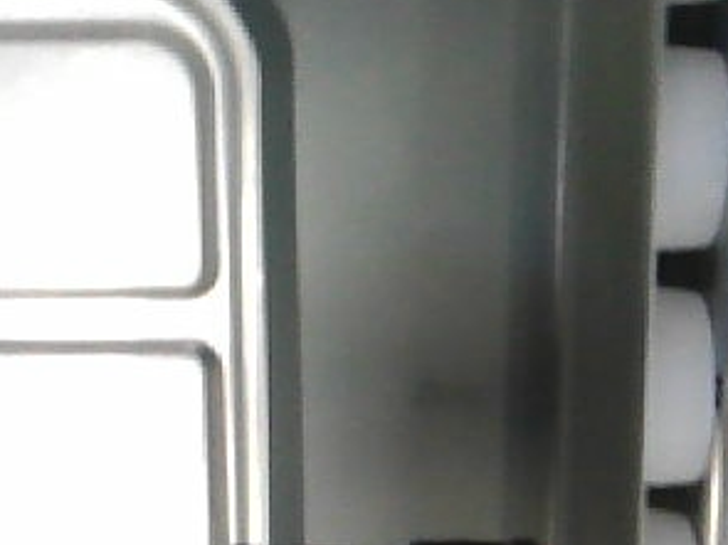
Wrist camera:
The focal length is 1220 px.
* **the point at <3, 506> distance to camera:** 19 centimetres.
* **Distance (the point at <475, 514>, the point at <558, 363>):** 3 centimetres.
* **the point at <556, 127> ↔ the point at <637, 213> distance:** 2 centimetres.
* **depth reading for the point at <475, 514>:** 19 centimetres.
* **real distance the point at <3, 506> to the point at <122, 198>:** 5 centimetres.
